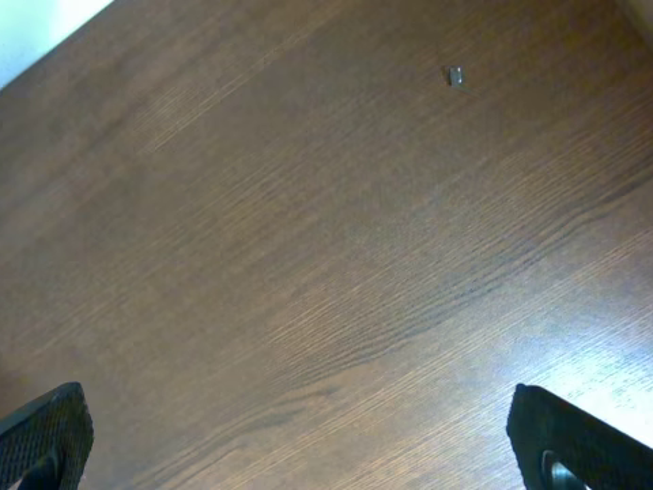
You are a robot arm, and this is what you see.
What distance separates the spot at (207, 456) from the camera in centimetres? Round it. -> 39
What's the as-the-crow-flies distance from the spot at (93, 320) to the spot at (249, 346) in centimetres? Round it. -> 15
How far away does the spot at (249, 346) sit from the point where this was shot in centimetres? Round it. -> 39
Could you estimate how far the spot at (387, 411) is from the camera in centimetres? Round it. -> 38
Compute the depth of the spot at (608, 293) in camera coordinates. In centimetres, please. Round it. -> 37
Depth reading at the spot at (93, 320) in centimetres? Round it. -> 41
